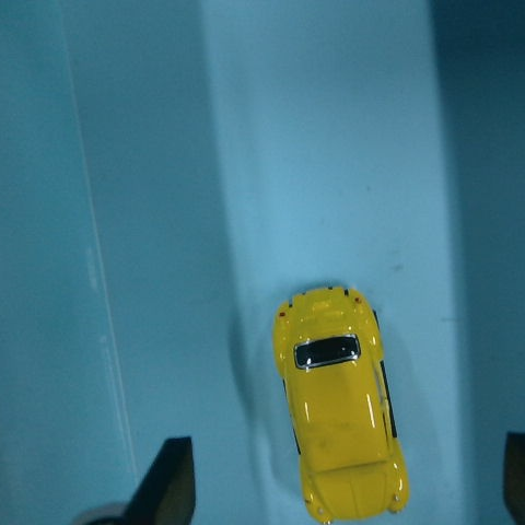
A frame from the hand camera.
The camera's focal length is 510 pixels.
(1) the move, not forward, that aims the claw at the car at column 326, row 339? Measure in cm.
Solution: 0.5 centimeters left; 2.3 centimeters up
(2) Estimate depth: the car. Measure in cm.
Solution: 20.6 centimeters
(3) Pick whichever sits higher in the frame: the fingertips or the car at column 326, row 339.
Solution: the car at column 326, row 339
